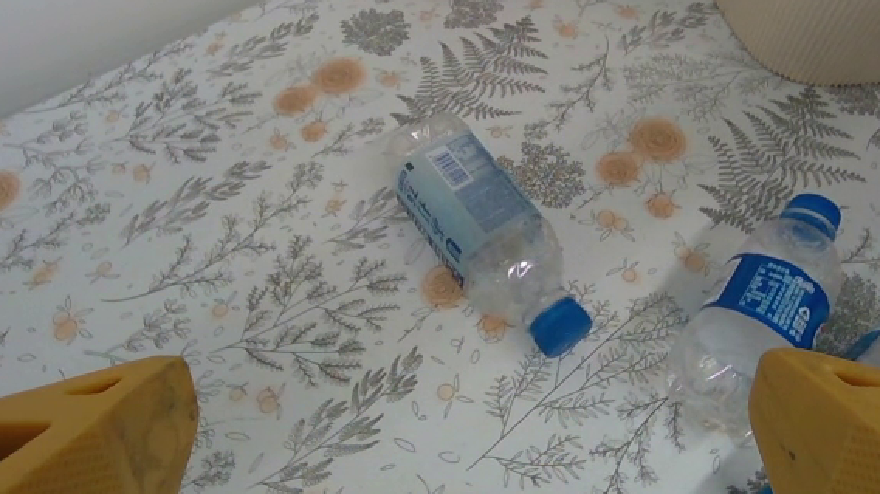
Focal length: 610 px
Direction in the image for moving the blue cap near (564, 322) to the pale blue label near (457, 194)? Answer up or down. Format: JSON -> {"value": "up"}
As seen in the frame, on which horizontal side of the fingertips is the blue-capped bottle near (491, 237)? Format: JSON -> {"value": "right"}
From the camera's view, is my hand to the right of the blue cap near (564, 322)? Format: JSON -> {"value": false}
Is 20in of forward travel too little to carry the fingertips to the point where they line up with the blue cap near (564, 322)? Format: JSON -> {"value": false}
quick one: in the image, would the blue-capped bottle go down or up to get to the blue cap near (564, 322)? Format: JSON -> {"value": "down"}
